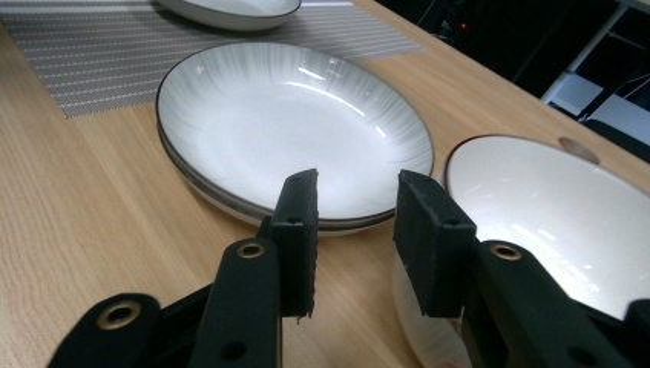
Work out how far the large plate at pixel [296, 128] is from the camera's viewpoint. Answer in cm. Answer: Estimated at 25.5 cm.
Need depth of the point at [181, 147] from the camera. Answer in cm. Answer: 18.6 cm, roughly.
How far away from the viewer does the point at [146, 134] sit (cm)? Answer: Somewhere near 22.2 cm.
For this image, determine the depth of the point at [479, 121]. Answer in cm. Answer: 37.0 cm from the camera.
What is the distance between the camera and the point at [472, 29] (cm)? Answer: It's 184.9 cm away.
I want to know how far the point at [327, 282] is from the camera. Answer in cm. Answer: The point at [327, 282] sits about 18.2 cm away.
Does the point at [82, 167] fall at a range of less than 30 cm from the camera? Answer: Yes
